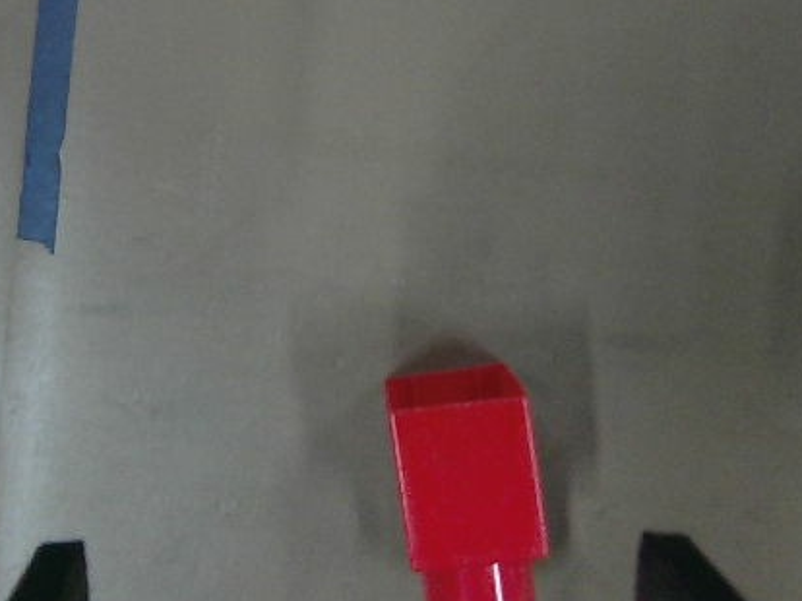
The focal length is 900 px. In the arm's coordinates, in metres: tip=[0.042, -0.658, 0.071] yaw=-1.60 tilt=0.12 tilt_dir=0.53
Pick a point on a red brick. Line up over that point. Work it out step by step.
Red brick: at (465, 495)
Going straight down, the gripper lands at: (356, 454)
Error right in the picture ≈ 0.024 m
Error up in the picture ≈ -0.001 m
Picture right, in the arm's axes = (cos(yaw), sin(yaw)) = (cos(-1.60), sin(-1.60)) = (-0.029, -1.000)
Picture up, in the arm's axes = (-sin(yaw), cos(yaw)) = (1.000, -0.029)
Move = error right × picture right + error up × picture up = 0.024 × (-0.029, -1.000) + (-0.001) × (1.000, -0.029) = (-0.002, -0.024) m
Target = tip + move = (0.042, -0.658) + (-0.002, -0.024) = (0.040, -0.682) m
Distance to move = √((-0.002)² + (-0.024)²) = 0.024 m
Already lined up (within 0.02 m)? 0.024 ≥ 0.02, so no
